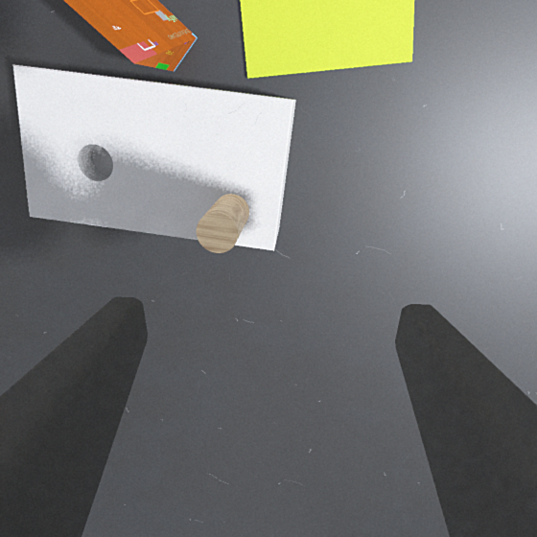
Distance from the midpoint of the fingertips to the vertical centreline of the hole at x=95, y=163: 8.4 cm
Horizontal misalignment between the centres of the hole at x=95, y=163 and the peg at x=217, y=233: 6.0 cm
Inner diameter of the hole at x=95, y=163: 1.5 cm
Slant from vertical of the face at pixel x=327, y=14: 90 deg
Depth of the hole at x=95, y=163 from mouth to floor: 1.3 cm
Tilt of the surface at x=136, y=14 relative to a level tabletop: 69 deg
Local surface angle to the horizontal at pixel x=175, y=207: 0 deg
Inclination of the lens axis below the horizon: 67 deg
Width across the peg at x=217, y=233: 1.5 cm
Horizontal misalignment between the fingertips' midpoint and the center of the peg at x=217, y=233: 2.4 cm
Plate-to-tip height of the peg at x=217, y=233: 3.1 cm
